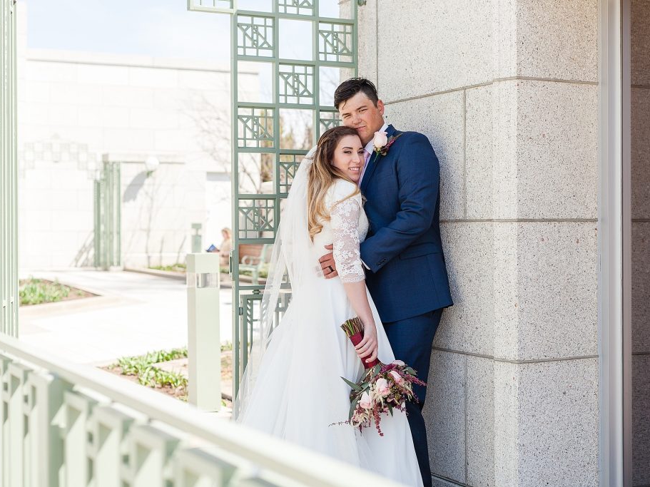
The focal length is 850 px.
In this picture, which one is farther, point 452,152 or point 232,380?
point 232,380

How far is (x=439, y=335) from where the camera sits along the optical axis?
443 centimetres

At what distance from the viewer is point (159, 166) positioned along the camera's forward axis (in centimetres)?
2682

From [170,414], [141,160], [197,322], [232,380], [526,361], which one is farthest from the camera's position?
[141,160]

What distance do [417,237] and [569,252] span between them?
0.72 m

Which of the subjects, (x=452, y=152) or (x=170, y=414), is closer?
(x=170, y=414)

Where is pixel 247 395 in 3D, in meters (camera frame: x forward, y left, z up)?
(4.69, 0.43, -0.84)

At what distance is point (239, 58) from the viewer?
509 centimetres

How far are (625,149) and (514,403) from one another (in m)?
1.35

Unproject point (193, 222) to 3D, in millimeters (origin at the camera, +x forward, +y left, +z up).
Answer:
(25451, 3969, 623)

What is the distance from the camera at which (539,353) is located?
395cm

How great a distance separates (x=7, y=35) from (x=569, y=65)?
4.05 meters

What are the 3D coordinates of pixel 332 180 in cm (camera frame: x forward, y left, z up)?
(410, -4, 31)

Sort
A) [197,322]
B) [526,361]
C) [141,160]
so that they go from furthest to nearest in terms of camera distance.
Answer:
[141,160], [197,322], [526,361]

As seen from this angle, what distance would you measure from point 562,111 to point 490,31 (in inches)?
20.2

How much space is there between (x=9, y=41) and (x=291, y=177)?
2538mm

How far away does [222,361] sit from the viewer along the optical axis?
32.9ft

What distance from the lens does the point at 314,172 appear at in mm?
4172

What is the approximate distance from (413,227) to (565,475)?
54.2 inches

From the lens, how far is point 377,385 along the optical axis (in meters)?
3.83

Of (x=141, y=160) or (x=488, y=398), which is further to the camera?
(x=141, y=160)

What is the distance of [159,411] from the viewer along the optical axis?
1.61m

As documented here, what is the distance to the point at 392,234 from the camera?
4005 millimetres
